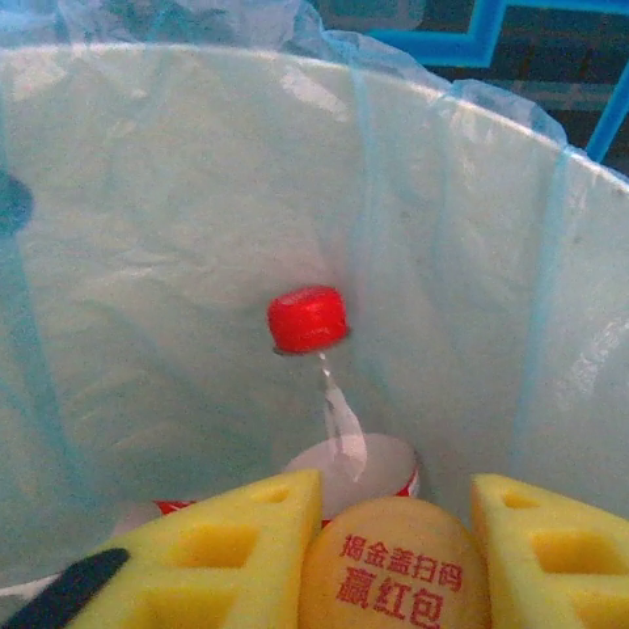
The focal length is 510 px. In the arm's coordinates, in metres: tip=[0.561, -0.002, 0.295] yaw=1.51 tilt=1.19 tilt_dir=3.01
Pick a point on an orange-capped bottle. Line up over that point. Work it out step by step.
Orange-capped bottle: at (391, 566)
Going straight down, the gripper lands at: (394, 501)
Offset right in the image ≈ -0.002 m
Offset up in the image ≈ -0.013 m
Image right, in the arm's axes = (cos(yaw), sin(yaw)) = (cos(1.51), sin(1.51)) = (0.061, 0.998)
Image up, in the arm's axes = (-sin(yaw), cos(yaw)) = (-0.998, 0.061)
Move = offset right × image right + offset up × image up = -0.002 × (0.061, 0.998) + (-0.013) × (-0.998, 0.061) = (0.013, -0.003) m
Target = tip + move = (0.561, -0.002) + (0.013, -0.003) = (0.574, -0.005) m
Length of the move = √(0.013² + (-0.003)²) = 0.013 m
Lined up before the move (within 0.02 m)? 0.013 < 0.02, so yes
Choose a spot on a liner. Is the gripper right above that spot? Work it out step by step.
Liner: at (558, 328)
Going straight down, the gripper lands at: (394, 501)
Offset right in the image ≈ 0.051 m
Offset up in the image ≈ 0.060 m
Image right, in the arm's axes = (cos(yaw), sin(yaw)) = (cos(1.51), sin(1.51)) = (0.061, 0.998)
Image up, in the arm's axes = (-sin(yaw), cos(yaw)) = (-0.998, 0.061)
Move = offset right × image right + offset up × image up = 0.051 × (0.061, 0.998) + 0.060 × (-0.998, 0.061) = (-0.057, 0.055) m
Target = tip + move = (0.561, -0.002) + (-0.057, 0.055) = (0.504, 0.053) m
Length of the move = √((-0.057)² + 0.055²) = 0.079 m
Lined up (within 0.02 m)? 0.079 ≥ 0.02, so no
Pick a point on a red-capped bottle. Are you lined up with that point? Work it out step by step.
Red-capped bottle: at (307, 319)
Going straight down, the gripper lands at: (394, 501)
Offset right in the image ≈ -0.025 m
Offset up in the image ≈ 0.093 m
Image right, in the arm's axes = (cos(yaw), sin(yaw)) = (cos(1.51), sin(1.51)) = (0.061, 0.998)
Image up, in the arm's axes = (-sin(yaw), cos(yaw)) = (-0.998, 0.061)
Move = offset right × image right + offset up × image up = -0.025 × (0.061, 0.998) + 0.093 × (-0.998, 0.061) = (-0.094, -0.019) m
Target = tip + move = (0.561, -0.002) + (-0.094, -0.019) = (0.467, -0.021) m
Length of the move = √((-0.094)² + (-0.019)²) = 0.096 m
Lined up (within 0.02 m)? 0.096 ≥ 0.02, so no
